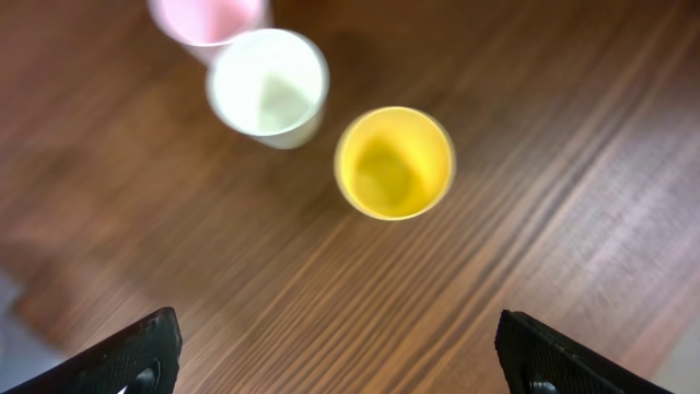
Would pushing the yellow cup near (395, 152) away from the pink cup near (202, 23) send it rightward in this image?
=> Yes.
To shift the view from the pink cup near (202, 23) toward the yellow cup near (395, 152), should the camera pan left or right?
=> Right.
